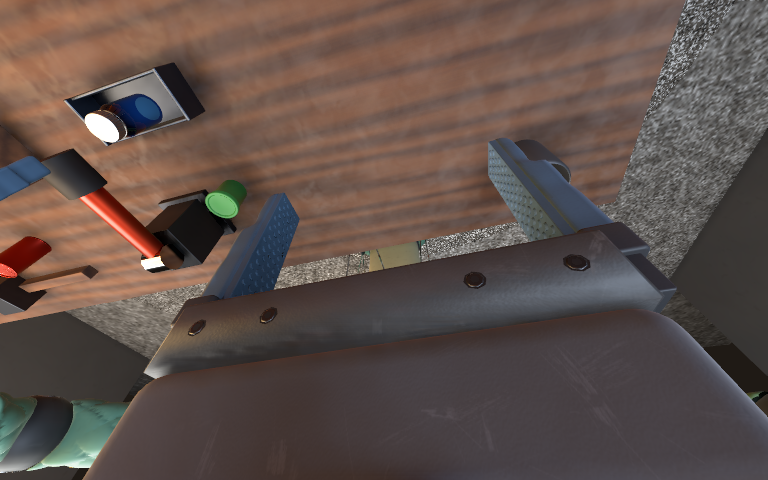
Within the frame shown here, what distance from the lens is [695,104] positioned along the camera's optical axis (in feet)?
4.230

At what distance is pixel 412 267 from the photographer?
67 mm

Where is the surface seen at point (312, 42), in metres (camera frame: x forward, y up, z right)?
(0.437, 0.320, -0.116)

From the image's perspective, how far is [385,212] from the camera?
2.149 ft

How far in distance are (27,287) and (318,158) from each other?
0.973 metres

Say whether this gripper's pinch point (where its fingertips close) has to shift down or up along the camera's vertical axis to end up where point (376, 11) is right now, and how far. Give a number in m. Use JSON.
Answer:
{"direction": "up", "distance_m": 0.318}

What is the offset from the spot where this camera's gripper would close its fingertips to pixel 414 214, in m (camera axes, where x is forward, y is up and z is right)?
(0.510, 0.031, 0.074)

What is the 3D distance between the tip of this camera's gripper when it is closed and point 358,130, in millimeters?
423

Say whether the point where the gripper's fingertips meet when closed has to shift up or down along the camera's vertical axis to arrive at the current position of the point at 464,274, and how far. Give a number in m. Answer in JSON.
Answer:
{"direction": "down", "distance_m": 0.039}

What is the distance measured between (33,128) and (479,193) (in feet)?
2.985

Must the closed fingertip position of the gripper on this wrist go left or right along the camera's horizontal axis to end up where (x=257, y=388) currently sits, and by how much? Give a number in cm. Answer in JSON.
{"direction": "left", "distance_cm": 2.5}

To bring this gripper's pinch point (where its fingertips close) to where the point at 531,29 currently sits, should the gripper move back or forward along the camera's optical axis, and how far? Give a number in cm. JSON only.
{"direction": "forward", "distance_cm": 27.8}

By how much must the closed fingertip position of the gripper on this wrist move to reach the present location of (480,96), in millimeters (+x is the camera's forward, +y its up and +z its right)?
(340, 230, 175)

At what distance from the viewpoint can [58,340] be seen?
89.21 inches

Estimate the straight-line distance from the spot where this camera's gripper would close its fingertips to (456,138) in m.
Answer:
0.450

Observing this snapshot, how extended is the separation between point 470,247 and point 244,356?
1931mm

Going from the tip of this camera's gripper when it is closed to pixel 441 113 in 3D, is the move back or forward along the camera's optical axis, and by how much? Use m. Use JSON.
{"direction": "forward", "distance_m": 0.359}

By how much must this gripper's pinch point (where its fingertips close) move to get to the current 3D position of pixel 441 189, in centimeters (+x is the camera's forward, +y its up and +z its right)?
(46.5, 8.4, 13.1)

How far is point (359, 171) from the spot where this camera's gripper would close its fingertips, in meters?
0.454

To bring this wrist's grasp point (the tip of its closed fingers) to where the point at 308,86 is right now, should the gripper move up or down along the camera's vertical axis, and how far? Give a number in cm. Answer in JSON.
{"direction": "up", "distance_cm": 24.1}
